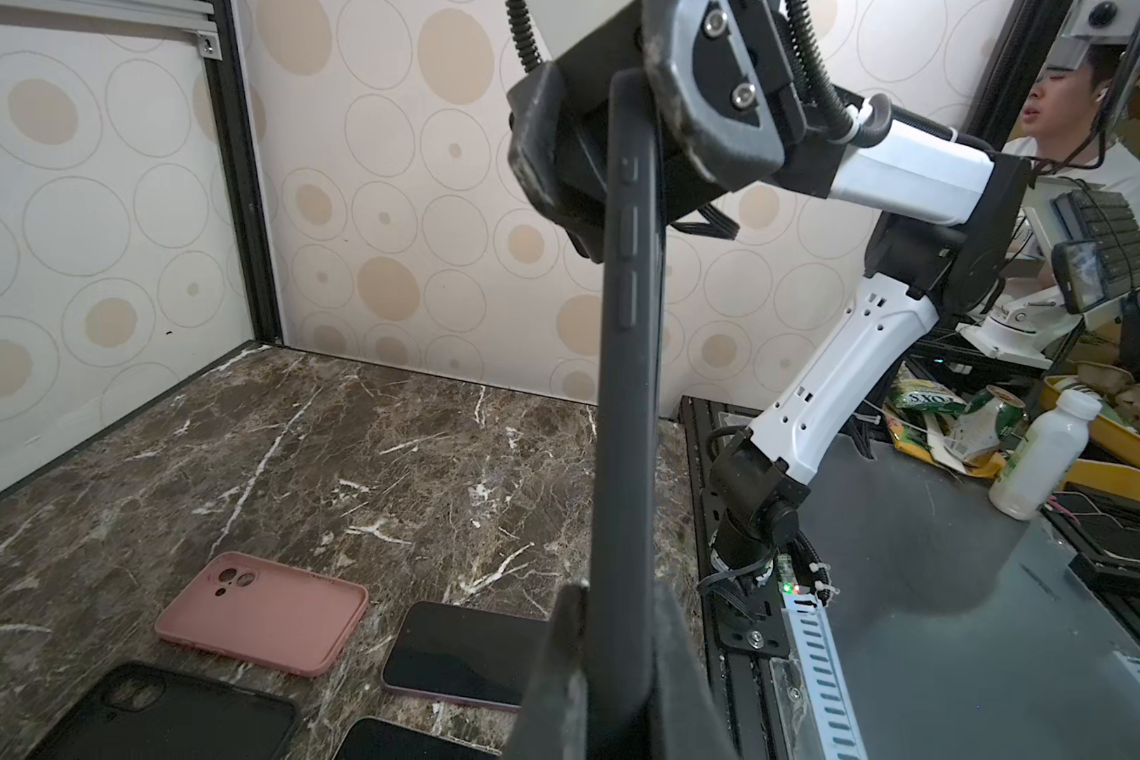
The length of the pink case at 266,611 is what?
Around 159 mm
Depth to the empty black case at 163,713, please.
Around 342 mm
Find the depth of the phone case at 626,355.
Around 83 mm
